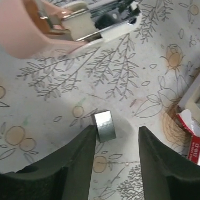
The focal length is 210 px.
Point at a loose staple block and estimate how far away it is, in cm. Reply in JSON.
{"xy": [105, 125], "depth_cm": 15.2}
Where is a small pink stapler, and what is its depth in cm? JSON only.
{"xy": [61, 20], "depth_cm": 12.0}
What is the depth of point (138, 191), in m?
0.166
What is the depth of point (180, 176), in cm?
6.5
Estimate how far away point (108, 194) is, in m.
0.157
